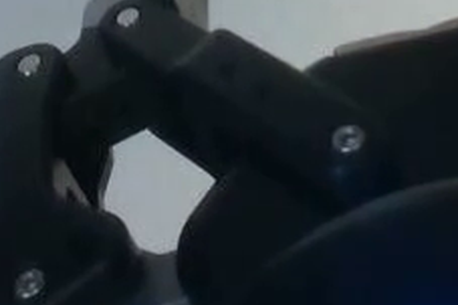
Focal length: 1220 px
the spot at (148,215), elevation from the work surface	0.0 cm
